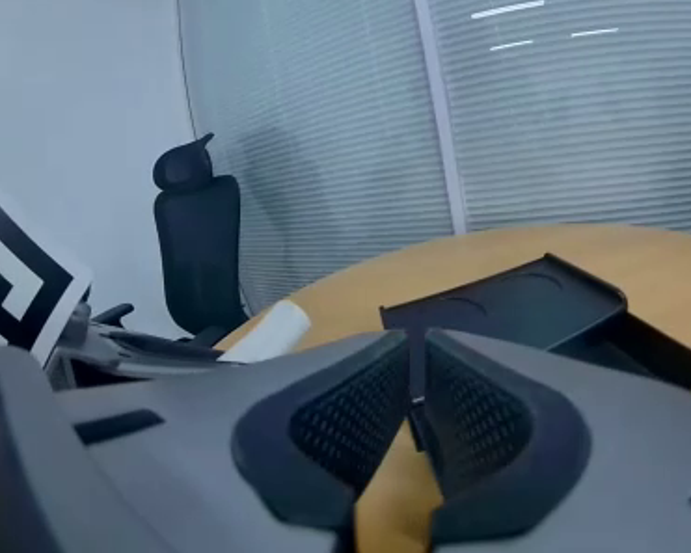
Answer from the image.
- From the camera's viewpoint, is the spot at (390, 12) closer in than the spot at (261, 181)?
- Yes
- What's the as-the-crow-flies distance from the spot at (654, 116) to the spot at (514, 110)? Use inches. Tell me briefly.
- Approximately 13.5 inches.
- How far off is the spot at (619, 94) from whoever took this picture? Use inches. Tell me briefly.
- Roughly 13.2 inches from the viewpoint.
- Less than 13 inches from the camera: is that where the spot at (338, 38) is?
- No
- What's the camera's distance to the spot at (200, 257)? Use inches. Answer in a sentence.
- It's about 38.0 inches away.
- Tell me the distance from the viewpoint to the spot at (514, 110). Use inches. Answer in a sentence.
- I'd estimate 19.1 inches.
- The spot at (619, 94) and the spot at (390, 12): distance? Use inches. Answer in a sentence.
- That's roughly 24.0 inches.
